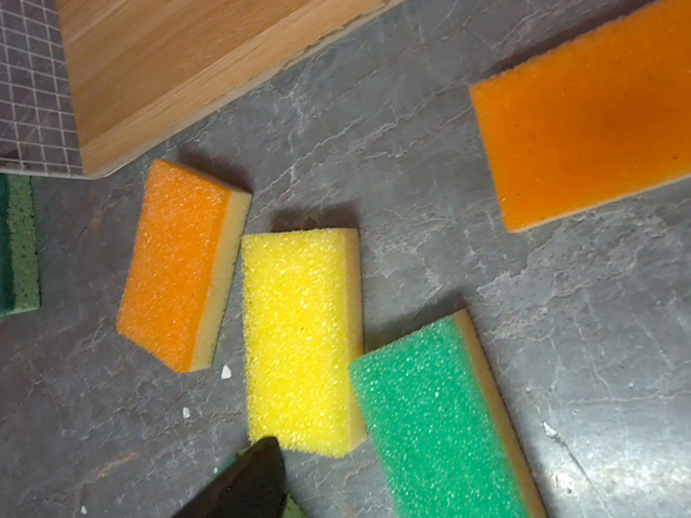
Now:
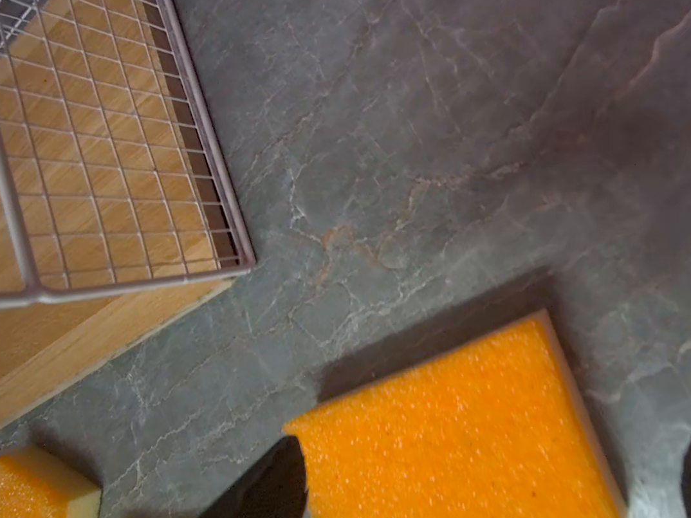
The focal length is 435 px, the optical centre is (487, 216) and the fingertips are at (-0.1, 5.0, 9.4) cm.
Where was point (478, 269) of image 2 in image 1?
out of view
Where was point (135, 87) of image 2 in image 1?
out of view
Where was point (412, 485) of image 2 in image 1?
[587, 118]
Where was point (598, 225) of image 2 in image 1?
out of view
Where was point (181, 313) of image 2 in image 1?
[352, 29]
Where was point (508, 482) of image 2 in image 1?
[683, 105]
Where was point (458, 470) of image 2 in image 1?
[635, 101]
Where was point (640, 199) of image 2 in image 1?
out of view
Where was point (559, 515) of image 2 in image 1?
out of view
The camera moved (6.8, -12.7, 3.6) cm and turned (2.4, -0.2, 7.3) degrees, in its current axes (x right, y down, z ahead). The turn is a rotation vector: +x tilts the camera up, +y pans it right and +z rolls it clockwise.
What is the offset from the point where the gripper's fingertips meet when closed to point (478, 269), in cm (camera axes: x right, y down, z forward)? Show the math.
In image 1: out of view, so can't triangulate
Depth ≈ 16.7 cm
Right of the camera = (x - centre x) × depth / focal length = (478 - 487) × 16.7 / 435 = -0.3 cm
Down from the camera = (y - centre y) × depth / focal length = (269 - 216) × 16.7 / 435 = 2.0 cm
Offset = (right, down, depth) - fingertips = (-0.3, 2.0, 16.7) - (-0.1, 5.0, 9.4) = (-0.2, -3.0, 7.3) cm
Between the fingers? no
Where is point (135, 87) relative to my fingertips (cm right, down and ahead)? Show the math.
In image 1: out of view, so can't triangulate
Depth ≈ 21.6 cm
Right of the camera ≈ -17.5 cm
Down from the camera ≈ -6.0 cm
Offset = (right, down, depth) - fingertips = (-17.5, -6.0, 21.6) - (-0.1, 5.0, 9.4) = (-17.4, -11.0, 12.2) cm
Between the fingers? no
